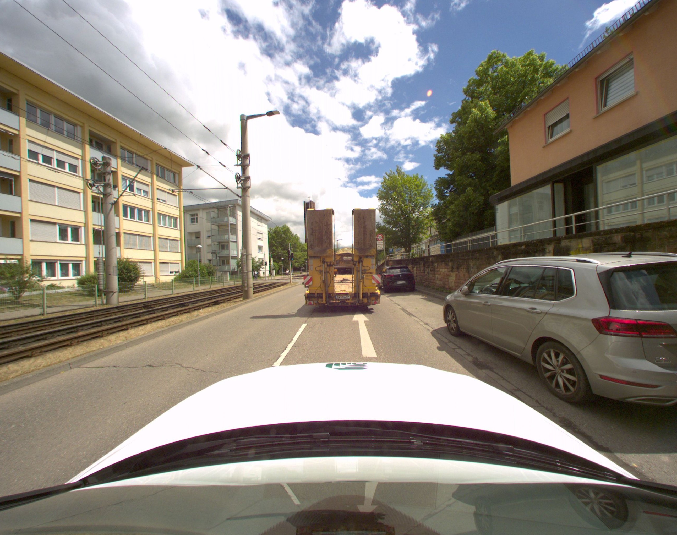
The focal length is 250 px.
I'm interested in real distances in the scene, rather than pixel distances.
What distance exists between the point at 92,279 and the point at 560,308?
2243 centimetres

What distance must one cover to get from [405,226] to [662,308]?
22231 mm

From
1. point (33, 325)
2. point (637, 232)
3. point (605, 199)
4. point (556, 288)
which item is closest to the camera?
point (556, 288)

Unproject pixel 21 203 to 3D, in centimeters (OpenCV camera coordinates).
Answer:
(-2027, -407, 1662)

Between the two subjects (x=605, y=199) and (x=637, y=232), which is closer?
(x=637, y=232)

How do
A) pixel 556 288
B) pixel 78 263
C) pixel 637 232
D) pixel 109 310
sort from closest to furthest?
pixel 556 288 → pixel 637 232 → pixel 109 310 → pixel 78 263

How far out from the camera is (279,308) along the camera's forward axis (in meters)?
9.90

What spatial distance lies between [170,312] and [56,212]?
17412mm

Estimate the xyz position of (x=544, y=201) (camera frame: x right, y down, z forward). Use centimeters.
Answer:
(812, -256, 986)

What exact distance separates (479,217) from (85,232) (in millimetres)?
29107

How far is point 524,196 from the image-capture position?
35.8ft

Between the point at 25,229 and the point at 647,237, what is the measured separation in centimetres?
2823

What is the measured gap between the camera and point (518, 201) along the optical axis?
11.7 meters

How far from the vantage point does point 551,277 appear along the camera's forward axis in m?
3.00

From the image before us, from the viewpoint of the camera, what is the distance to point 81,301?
591 inches

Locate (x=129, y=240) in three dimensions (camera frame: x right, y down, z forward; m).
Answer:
(-19.61, -2.51, 24.25)

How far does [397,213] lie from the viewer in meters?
27.3

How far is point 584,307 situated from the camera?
254cm

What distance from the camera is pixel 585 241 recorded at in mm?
4998

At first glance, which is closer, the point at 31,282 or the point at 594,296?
the point at 594,296

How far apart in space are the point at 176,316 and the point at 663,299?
1153cm

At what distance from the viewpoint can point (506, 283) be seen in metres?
3.83

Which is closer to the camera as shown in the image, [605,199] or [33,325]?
[605,199]
